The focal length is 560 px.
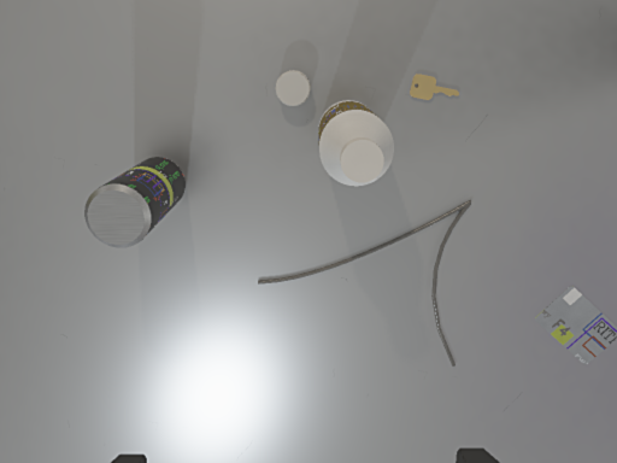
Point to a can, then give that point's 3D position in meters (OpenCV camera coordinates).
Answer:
(134, 201), at (-0.137, -0.023, 0.438)

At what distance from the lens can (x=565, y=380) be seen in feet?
2.08

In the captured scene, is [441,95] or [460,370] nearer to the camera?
[441,95]

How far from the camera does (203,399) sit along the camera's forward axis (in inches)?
25.41

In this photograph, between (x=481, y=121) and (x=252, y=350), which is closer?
(x=481, y=121)

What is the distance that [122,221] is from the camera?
44.3 cm

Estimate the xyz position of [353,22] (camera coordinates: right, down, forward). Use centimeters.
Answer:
(4.2, -19.6, 52.3)

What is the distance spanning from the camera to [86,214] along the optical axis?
0.44m

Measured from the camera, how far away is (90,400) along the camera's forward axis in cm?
64.8

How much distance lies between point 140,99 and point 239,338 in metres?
0.27

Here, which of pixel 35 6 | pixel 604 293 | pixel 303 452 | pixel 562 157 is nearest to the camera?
pixel 35 6

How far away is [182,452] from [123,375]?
0.396 ft

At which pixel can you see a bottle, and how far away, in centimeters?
[359, 150], 38.5 centimeters

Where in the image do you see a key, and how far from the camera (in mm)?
(428, 87), 536 mm

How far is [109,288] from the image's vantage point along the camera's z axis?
605 millimetres

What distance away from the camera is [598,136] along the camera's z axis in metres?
0.55

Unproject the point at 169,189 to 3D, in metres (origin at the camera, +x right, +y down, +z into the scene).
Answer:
(-0.126, -0.038, 0.505)

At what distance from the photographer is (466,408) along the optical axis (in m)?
0.65

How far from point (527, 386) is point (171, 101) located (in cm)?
49.6

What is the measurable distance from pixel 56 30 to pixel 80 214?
0.18 meters

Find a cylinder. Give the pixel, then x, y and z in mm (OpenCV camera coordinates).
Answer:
(293, 88), at (-14, -133, 518)
